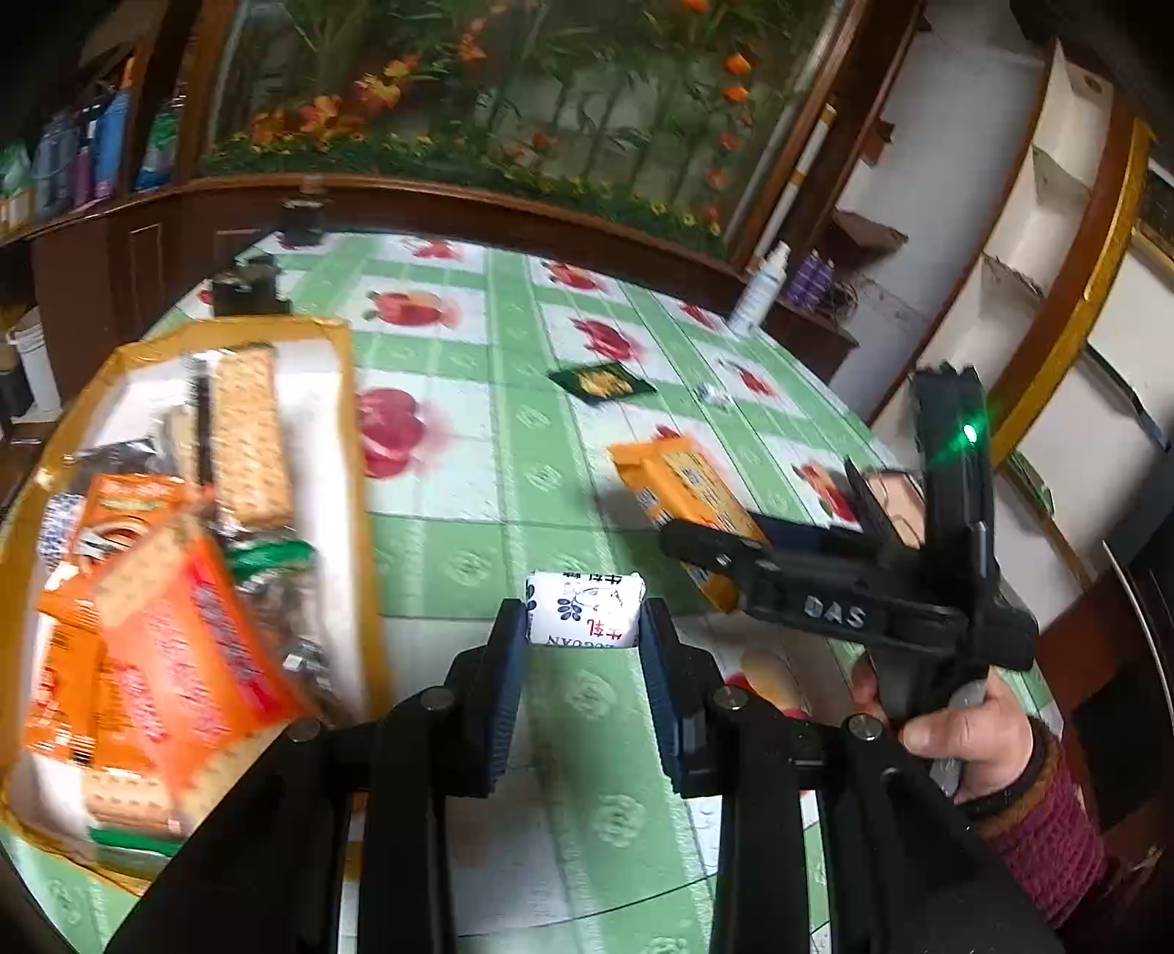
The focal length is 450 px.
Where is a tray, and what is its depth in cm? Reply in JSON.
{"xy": [345, 411], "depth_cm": 19.9}
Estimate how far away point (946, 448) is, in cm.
12.0
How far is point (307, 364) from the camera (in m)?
0.256
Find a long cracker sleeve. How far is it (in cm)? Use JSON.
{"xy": [246, 433], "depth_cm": 15.1}
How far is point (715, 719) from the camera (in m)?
0.074
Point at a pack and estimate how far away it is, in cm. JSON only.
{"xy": [690, 499], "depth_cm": 21.6}
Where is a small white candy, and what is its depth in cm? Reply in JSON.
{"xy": [585, 610], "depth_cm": 12.7}
